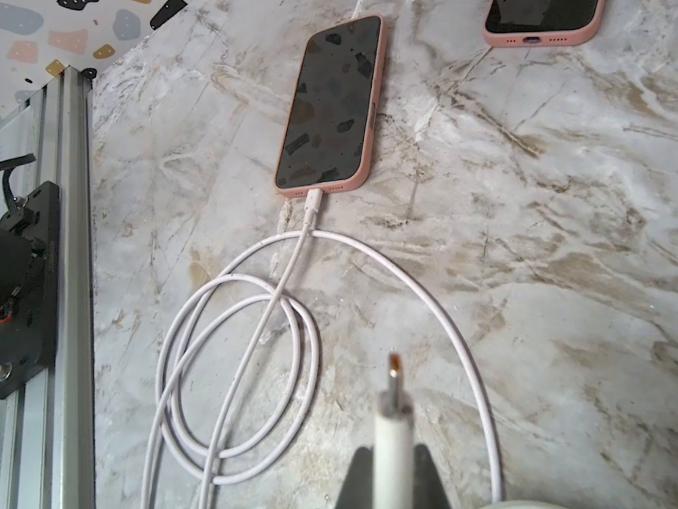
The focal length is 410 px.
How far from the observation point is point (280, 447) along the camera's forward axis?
0.231 m

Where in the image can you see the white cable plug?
(390,429)

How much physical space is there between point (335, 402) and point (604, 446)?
0.427 ft

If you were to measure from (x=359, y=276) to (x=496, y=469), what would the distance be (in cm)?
12.0

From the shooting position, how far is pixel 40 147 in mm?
522

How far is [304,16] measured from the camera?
1.274ft

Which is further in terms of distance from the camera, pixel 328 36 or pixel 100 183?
pixel 100 183

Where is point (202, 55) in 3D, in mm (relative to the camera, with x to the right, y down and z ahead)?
(-140, -195, 445)

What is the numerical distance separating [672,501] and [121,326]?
1.134ft

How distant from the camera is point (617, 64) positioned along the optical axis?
0.220m

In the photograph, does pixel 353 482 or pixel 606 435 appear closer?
pixel 353 482

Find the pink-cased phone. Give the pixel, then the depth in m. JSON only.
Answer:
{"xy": [546, 5], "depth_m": 0.247}

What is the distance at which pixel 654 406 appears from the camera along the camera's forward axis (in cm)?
15.8

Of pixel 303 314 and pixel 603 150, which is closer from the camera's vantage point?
pixel 603 150

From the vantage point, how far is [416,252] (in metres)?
0.239

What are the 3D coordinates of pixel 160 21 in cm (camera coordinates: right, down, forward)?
(-23.8, -29.7, 58.4)

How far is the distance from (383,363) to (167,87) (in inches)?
14.79

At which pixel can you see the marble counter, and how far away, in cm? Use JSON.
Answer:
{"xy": [641, 281], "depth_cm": 17.5}

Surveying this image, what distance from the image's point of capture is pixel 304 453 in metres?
0.227

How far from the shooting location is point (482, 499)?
0.585ft
